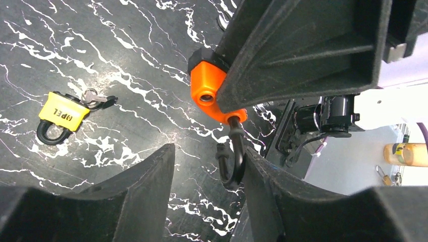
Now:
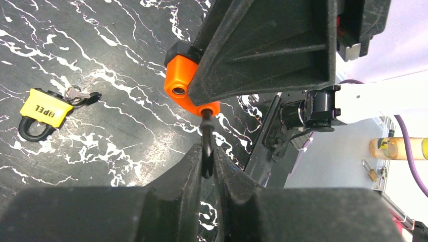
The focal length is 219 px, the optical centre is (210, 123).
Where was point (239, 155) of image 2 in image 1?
hidden
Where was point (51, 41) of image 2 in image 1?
[69, 44]
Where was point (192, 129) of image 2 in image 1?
[206, 133]
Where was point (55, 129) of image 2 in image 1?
[72, 132]
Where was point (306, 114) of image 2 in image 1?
[322, 118]
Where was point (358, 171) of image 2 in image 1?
[372, 176]
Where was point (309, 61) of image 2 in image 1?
moved
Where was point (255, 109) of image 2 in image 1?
[269, 112]
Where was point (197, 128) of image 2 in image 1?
[211, 132]
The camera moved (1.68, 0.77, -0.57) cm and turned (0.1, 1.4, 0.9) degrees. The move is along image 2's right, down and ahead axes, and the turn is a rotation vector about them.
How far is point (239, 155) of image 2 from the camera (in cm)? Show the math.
Match in image 1: hidden, so can't triangulate
Estimated depth ≈ 45.4 cm
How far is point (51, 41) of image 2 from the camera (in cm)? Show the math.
Match in image 1: (69, 44)
Lens distortion: small
Corrected for the turn = (69, 44) rotated by (-0.1, -1.4, -0.9) degrees = (60, 45)
Parallax in x = 60 − 51 = 9 px, too small to triangulate
Estimated depth ≈ 30.7 cm
